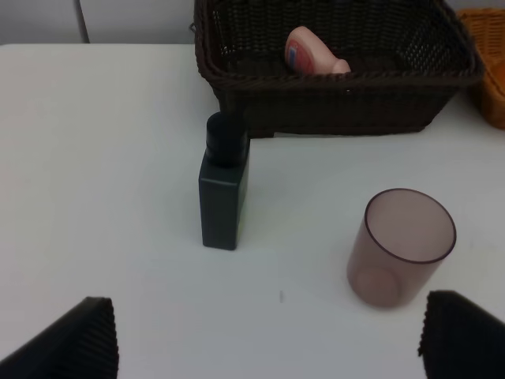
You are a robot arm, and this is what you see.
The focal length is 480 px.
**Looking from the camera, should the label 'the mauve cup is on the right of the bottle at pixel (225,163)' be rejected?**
No

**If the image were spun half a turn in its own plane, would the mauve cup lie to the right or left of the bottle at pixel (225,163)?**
Left

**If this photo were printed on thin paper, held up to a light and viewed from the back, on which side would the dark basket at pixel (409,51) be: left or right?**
Left

